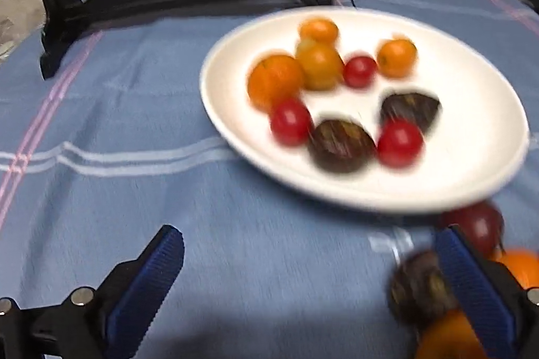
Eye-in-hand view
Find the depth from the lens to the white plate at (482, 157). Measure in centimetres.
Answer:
Roughly 21.0 centimetres.
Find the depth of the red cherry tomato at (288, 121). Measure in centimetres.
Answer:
Roughly 19.7 centimetres.
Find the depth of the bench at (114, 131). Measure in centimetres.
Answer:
Roughly 22.0 centimetres.
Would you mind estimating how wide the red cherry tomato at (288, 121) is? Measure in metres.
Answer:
The red cherry tomato at (288, 121): about 0.026 metres.
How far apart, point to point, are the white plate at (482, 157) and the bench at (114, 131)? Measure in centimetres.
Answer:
That's roughly 27.8 centimetres.
